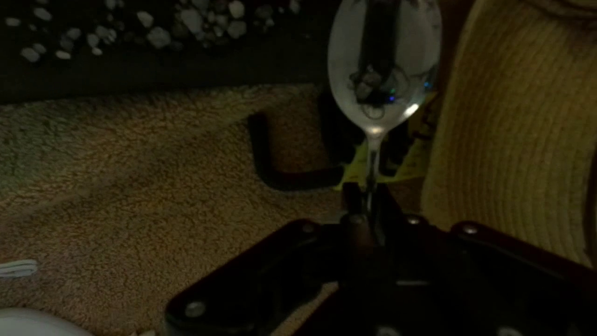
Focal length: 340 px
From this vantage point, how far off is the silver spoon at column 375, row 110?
The depth is 145 millimeters.
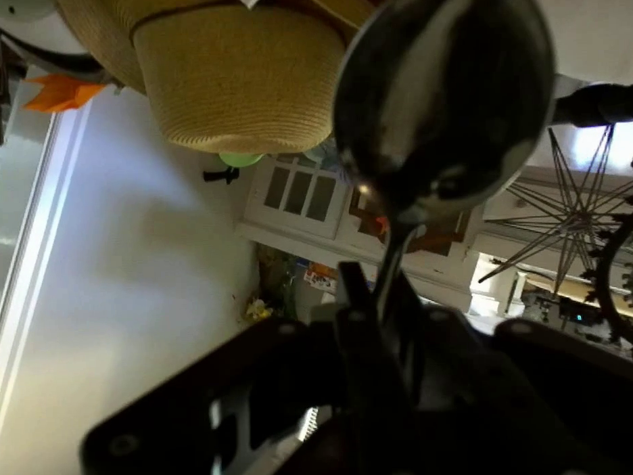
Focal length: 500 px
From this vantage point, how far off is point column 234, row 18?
The depth is 372 millimeters.
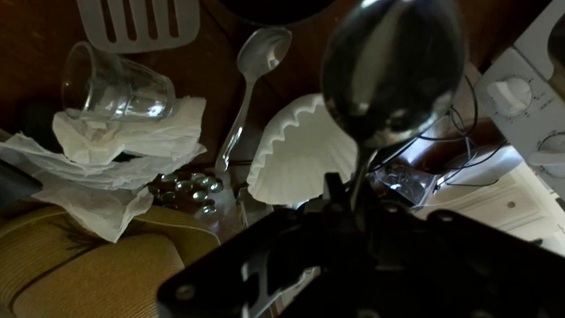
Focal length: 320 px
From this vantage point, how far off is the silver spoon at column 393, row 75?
The depth is 127 millimeters.
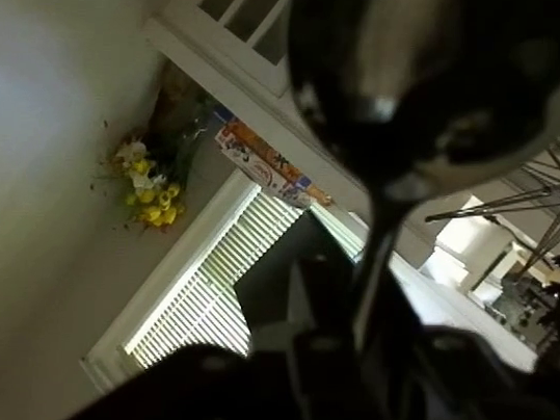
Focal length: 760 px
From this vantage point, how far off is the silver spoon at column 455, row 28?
The depth is 133 millimeters.
